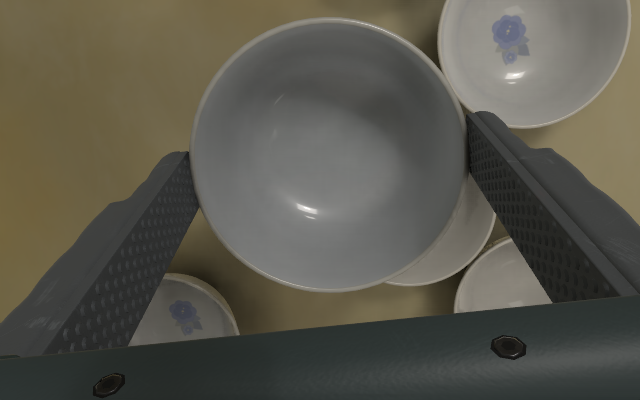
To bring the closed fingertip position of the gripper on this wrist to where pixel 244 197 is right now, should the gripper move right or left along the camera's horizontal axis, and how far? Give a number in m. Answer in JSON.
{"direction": "left", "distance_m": 0.039}

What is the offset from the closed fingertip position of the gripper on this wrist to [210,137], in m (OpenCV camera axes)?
(-0.050, -0.010, 0.004)

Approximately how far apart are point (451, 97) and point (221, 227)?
0.352 feet

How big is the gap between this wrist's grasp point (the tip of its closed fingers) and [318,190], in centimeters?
4.7

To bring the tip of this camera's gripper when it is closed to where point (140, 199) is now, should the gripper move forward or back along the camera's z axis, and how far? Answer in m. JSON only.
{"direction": "back", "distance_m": 0.042}

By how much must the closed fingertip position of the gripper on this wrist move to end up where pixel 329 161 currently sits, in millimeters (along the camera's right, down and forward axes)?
(1, -2, 42)

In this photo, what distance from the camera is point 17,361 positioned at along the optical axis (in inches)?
3.26

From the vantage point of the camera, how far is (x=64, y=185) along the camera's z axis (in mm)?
396

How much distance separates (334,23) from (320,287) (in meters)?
0.108

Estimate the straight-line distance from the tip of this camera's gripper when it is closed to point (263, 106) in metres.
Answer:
0.050

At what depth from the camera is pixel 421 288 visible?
0.405m

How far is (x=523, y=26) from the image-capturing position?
334 millimetres

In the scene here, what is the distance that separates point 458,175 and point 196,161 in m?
0.106

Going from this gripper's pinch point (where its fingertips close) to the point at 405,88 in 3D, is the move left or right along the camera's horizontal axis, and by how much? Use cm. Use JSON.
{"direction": "right", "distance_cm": 3.5}

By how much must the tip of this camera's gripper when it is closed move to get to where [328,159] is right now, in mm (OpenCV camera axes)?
(1, -3, 42)

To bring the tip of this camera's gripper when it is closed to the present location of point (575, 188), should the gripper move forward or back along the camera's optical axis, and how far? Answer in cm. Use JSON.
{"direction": "back", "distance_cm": 7.8}

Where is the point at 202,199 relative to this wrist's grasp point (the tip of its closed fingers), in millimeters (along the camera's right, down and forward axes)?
(-52, 17, -1)

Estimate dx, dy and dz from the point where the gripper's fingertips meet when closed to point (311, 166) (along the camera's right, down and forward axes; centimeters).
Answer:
(-0.8, 0.0, 4.3)

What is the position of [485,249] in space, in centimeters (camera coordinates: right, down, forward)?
(11.4, 3.4, 34.6)

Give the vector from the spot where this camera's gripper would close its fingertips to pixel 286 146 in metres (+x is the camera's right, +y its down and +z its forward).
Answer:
(-0.020, -0.010, 0.040)
